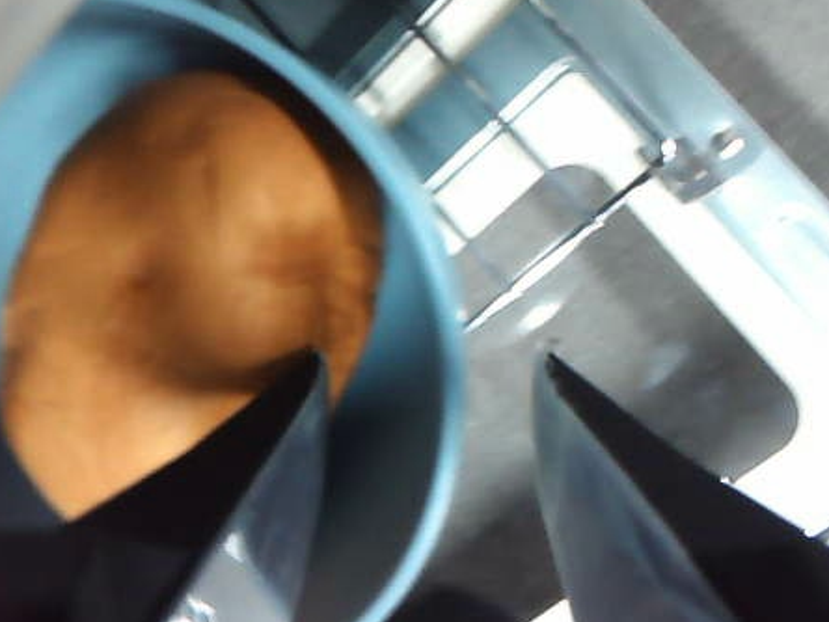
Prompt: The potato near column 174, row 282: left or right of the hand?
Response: That's left.

